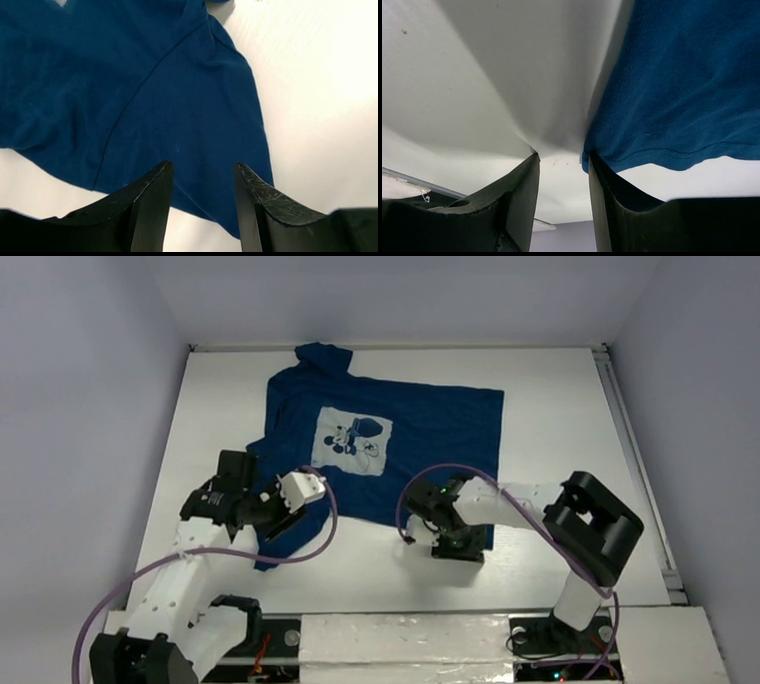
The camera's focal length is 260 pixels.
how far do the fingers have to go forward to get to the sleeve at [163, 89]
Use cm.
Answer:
approximately 8.3 centimeters
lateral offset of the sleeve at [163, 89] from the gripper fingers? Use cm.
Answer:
3.3 centimeters left
